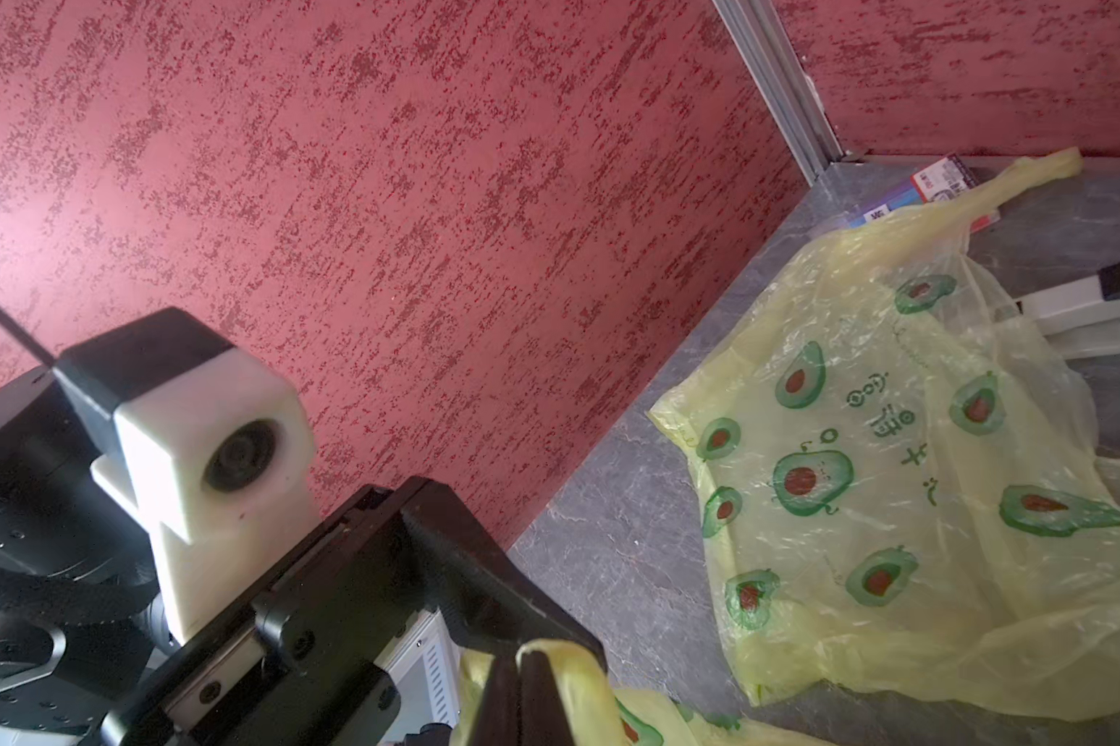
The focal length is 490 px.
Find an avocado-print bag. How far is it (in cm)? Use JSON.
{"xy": [929, 557], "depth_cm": 33.9}
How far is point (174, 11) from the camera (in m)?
0.416
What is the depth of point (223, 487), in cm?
11.4
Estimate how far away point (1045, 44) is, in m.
0.386
